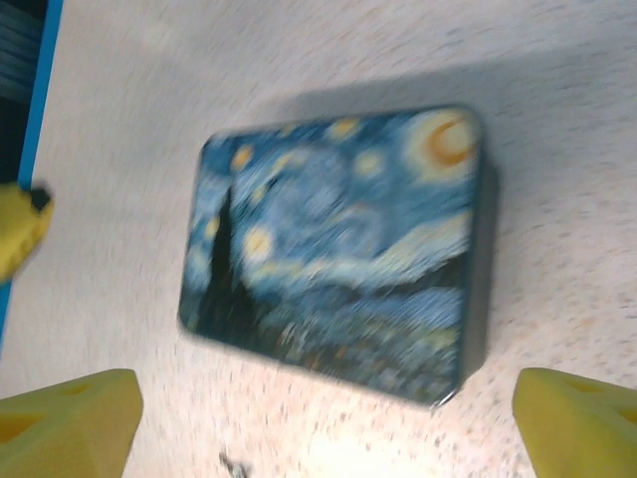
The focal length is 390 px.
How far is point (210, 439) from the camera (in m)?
0.32
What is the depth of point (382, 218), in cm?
17.8
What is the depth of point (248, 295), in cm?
21.7
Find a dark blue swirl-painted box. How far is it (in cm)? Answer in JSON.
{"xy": [339, 254], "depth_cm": 18.8}
